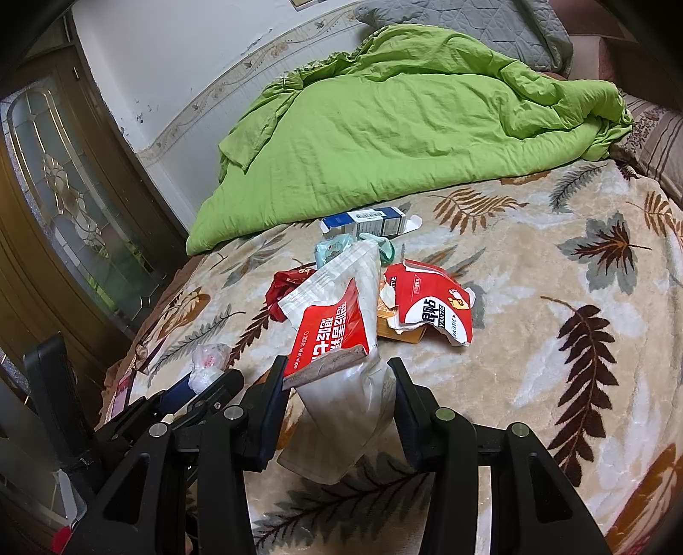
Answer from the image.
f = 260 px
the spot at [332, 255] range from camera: 308 mm
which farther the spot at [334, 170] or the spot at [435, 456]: the spot at [334, 170]
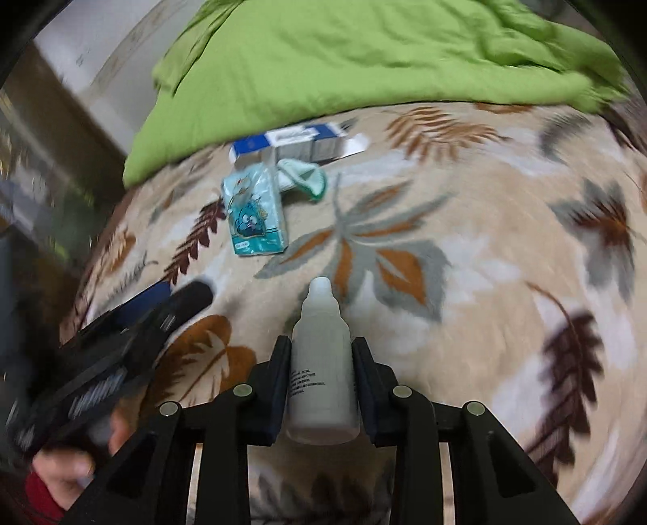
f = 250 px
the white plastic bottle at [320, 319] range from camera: 113 mm
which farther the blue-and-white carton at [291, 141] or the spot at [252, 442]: the blue-and-white carton at [291, 141]
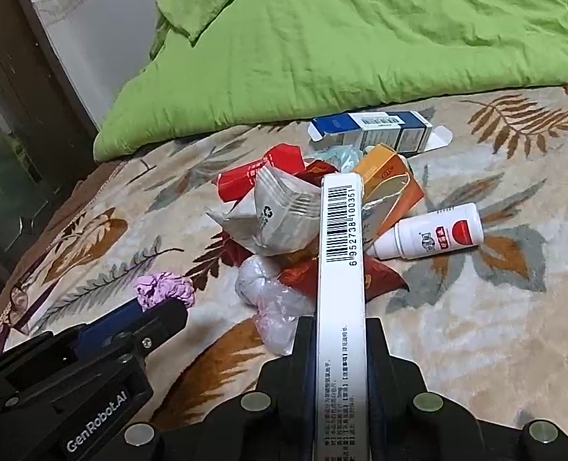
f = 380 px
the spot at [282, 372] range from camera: 94 mm
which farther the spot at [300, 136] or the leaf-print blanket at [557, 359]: the spot at [300, 136]
